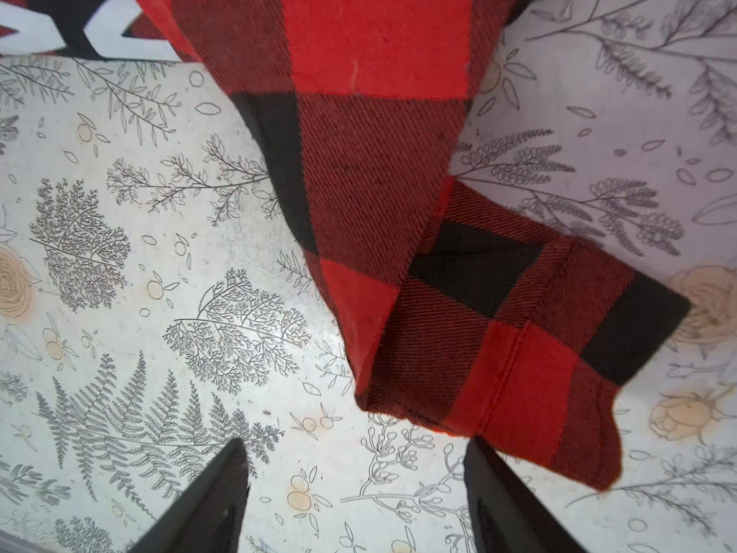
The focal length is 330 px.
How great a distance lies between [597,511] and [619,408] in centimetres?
4.5

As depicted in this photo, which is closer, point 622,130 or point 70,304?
point 622,130

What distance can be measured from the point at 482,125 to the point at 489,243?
39mm

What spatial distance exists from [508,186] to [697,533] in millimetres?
147

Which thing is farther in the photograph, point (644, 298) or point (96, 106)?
point (96, 106)

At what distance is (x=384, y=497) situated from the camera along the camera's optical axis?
0.515 ft

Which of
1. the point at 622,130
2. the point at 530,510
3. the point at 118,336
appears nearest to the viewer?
the point at 530,510

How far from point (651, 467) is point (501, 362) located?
2.91 inches

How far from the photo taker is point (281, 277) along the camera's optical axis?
141mm

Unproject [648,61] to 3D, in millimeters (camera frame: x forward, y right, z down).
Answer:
(103, 86, -62)

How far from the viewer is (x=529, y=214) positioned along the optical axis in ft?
0.389

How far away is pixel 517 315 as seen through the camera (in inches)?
4.67

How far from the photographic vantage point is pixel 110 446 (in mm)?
185

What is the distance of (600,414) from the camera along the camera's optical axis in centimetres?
12.0

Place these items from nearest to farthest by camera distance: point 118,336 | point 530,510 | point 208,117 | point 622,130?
point 530,510 < point 622,130 < point 208,117 < point 118,336

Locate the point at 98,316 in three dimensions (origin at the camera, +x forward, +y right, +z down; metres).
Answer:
(0.165, -0.140, 0.019)

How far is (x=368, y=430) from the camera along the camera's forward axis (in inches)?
5.93

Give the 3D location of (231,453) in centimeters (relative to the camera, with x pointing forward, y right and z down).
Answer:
(8.5, -3.6, 4.3)

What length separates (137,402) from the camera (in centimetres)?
17.3

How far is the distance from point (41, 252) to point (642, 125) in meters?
0.265

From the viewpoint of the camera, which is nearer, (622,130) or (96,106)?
(622,130)

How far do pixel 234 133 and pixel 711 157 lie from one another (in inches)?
6.51

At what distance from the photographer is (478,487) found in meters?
0.086
